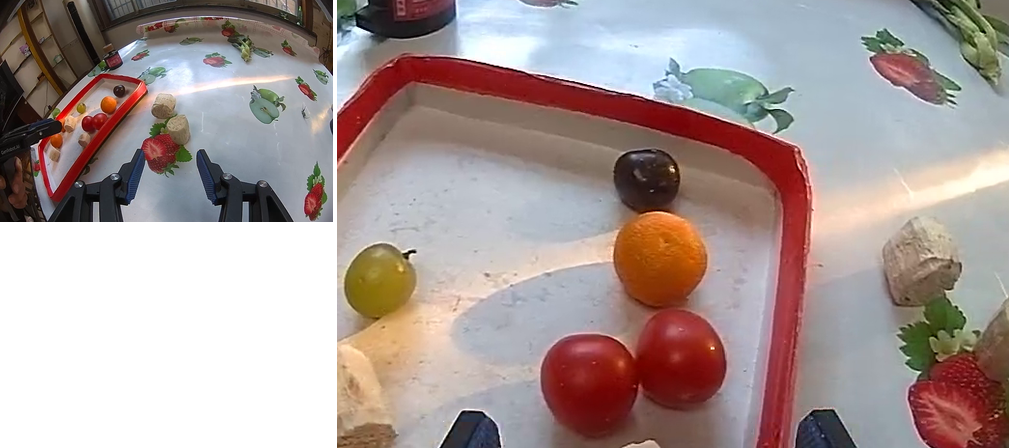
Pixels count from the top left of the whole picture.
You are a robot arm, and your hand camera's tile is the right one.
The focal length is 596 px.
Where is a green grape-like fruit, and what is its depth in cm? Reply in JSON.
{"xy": [380, 279], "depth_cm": 19.8}
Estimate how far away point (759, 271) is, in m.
0.249
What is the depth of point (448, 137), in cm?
27.2
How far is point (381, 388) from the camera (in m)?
0.194
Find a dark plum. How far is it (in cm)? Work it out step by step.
Position in the image: (645, 177)
Edges: (613, 180), (680, 180)
Size in pixels = 680 - 613 = 67 px
True size ~ 2.8 cm
Distance = focal length * true size / size in pixels = 596 * 2.8 / 67 = 24.9 cm
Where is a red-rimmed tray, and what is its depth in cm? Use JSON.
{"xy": [779, 369], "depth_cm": 20.0}
